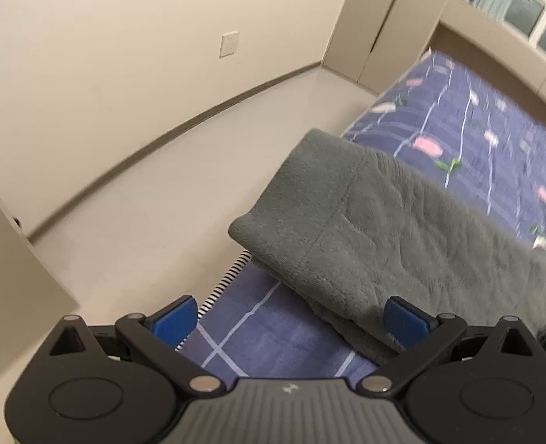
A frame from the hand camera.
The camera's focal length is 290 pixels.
**Okay, pixel <137, 33> versus pixel <431, 340>: which one's closer to the camera?**
pixel <431, 340>

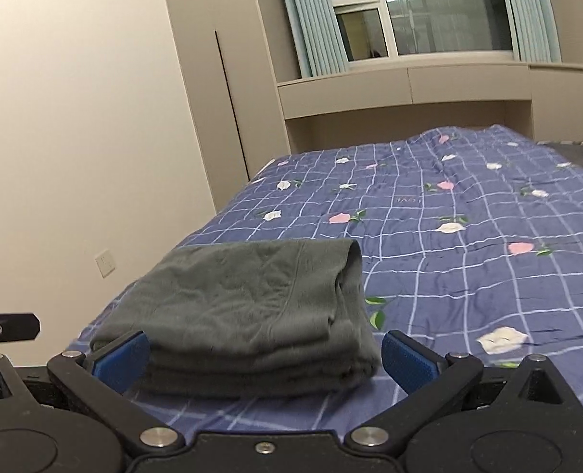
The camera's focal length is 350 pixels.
**Okay, pixel <516, 471> versus pixel <89, 312>: which one's closer to the camera?**
pixel <516, 471>

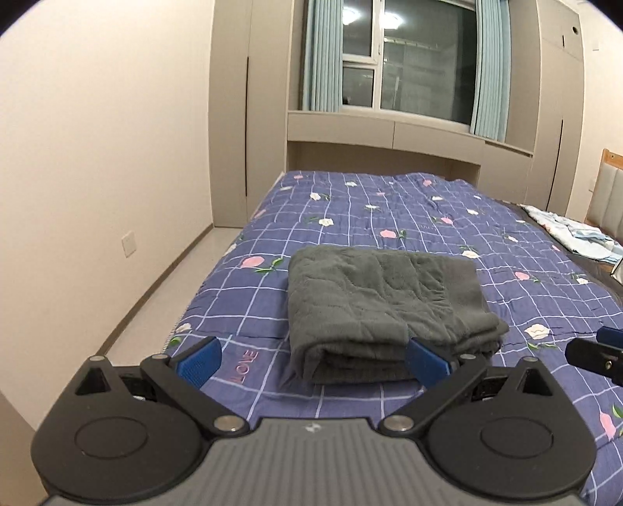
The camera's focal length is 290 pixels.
**Okay, pixel <124, 101> versus pixel <102, 97>: which one's closer to the camera?**
pixel <102, 97>

